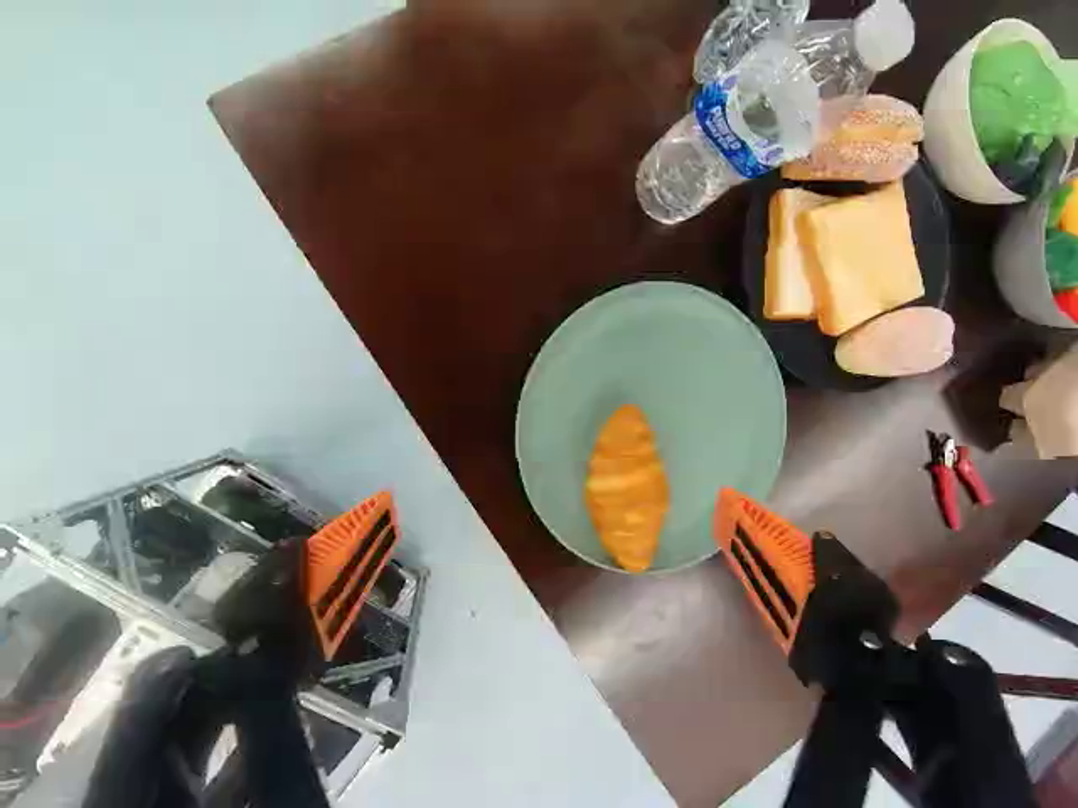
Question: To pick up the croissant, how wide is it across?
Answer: ~6.8 cm

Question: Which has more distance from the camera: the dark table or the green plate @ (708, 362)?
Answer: The green plate

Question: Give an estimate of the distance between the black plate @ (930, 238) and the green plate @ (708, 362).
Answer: ~28.7 cm

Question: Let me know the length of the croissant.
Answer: ~14.0 cm

